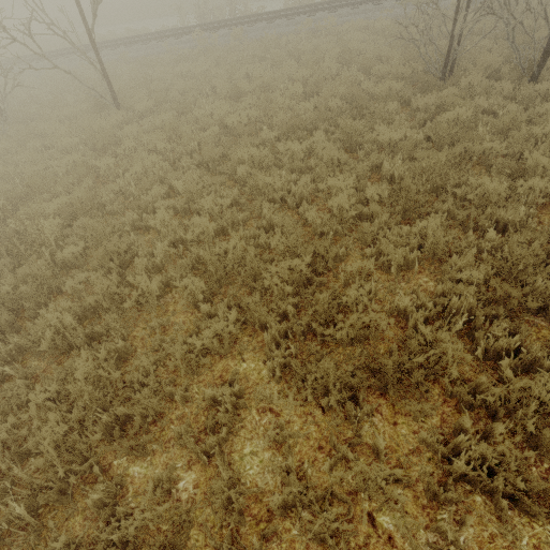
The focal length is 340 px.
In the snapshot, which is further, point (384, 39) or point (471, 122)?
point (384, 39)

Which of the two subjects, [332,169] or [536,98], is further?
[536,98]

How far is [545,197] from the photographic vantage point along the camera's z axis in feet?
17.7

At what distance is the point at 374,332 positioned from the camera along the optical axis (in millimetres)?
4456

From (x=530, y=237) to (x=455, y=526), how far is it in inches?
141

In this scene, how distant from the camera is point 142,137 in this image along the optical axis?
8.95 meters

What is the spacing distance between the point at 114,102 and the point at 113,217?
6.30m

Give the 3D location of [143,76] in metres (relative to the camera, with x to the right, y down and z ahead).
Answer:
(-5.08, -7.62, 12.46)

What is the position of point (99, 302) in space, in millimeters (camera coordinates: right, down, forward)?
(-2760, 428, 5231)

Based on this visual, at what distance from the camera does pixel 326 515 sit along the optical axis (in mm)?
2854

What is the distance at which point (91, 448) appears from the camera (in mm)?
3863

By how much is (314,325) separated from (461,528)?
2.08 meters

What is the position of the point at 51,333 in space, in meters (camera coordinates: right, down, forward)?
(-2.99, 0.78, 4.46)

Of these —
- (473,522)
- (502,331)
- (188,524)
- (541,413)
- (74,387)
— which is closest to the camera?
(473,522)

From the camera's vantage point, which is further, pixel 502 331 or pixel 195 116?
pixel 195 116

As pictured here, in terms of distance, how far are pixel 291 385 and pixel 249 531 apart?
139 cm

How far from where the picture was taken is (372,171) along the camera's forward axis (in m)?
6.97

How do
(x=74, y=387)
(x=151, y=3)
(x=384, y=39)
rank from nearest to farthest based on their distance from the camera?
(x=74, y=387), (x=384, y=39), (x=151, y=3)

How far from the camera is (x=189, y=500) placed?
11.2 feet

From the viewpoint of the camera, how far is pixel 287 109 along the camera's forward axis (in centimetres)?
920

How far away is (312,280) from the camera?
503cm

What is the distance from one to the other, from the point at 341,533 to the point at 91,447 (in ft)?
9.05

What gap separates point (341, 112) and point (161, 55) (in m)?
11.9
